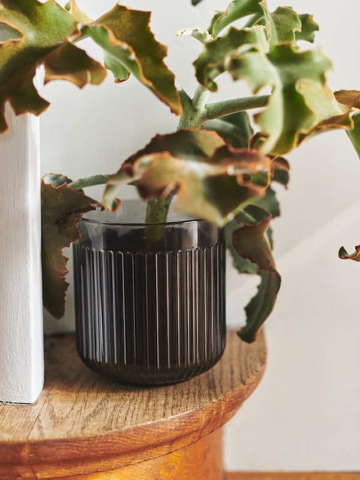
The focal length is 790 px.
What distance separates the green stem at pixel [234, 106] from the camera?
23.9 inches
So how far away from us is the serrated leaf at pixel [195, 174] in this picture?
19.7 inches
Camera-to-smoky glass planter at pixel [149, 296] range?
24.4 inches
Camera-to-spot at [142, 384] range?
25.3 inches
